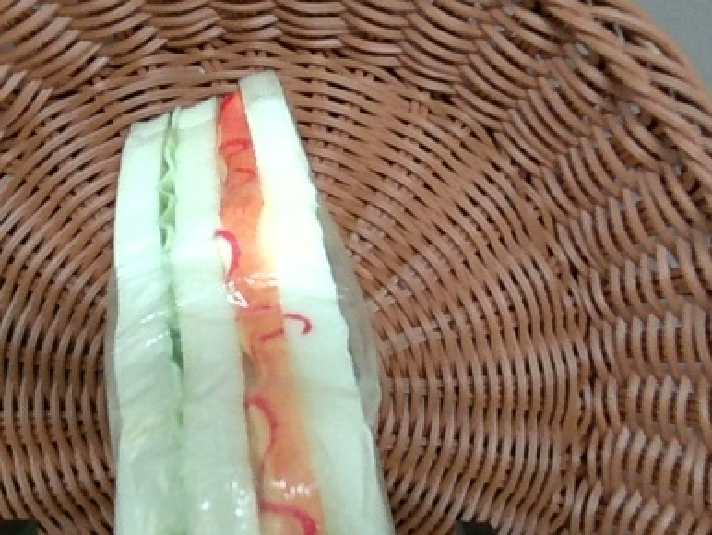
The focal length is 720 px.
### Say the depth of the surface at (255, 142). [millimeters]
167mm

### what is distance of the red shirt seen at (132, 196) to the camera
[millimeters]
I don't see any red shirt in this image.

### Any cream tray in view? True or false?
false

